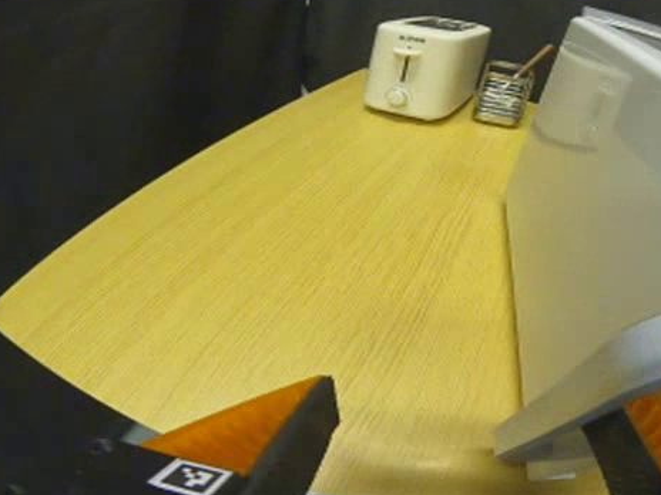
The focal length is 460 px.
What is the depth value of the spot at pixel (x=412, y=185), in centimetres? 46.4cm
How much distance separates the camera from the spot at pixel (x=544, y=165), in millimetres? 299mm
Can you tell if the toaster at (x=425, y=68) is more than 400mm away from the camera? yes
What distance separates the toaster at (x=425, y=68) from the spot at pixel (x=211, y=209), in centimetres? 34.4cm
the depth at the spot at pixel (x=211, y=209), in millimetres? 415mm
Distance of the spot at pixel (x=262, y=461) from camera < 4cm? no
